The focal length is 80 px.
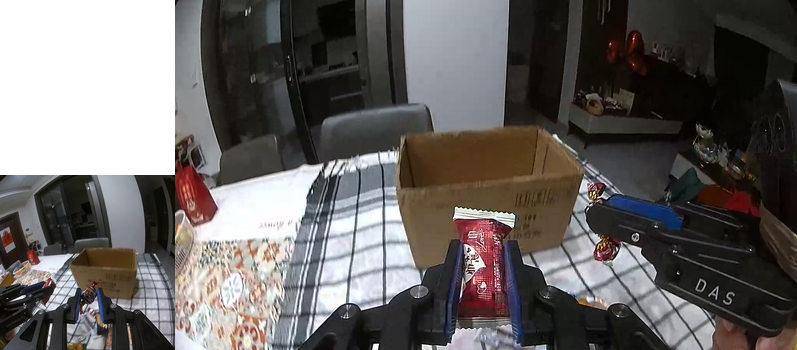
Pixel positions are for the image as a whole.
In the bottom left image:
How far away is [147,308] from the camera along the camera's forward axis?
0.690ft

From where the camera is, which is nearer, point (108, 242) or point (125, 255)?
point (125, 255)

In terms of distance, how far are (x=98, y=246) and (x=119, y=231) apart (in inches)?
29.00

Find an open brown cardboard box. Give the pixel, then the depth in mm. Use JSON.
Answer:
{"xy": [105, 269], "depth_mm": 235}

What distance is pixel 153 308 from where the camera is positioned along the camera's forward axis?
0.20 m

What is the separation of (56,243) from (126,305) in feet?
6.87

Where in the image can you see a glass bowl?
(22,268)

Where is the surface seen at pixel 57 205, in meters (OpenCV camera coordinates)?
(-0.661, -1.261, 1.404)

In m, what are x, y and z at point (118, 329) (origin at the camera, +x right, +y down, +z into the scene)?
(0.024, 0.051, 0.045)

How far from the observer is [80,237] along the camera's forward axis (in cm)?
364.6

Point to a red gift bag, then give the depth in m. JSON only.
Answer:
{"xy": [33, 257], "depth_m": 0.809}

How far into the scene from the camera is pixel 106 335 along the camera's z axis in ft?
0.58

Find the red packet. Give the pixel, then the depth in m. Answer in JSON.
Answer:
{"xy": [49, 283], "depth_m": 0.146}

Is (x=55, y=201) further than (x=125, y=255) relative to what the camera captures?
Yes

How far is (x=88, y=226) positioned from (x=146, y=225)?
2457 mm

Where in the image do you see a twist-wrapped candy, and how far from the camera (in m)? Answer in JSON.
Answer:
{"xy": [89, 294], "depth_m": 0.115}

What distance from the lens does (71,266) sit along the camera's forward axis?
0.30 meters

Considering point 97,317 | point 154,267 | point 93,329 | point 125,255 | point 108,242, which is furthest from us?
point 108,242

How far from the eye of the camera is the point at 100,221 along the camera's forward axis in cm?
140.3

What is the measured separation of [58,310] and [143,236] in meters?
1.46

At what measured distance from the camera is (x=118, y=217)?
3.591ft

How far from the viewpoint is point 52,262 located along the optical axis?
766 millimetres
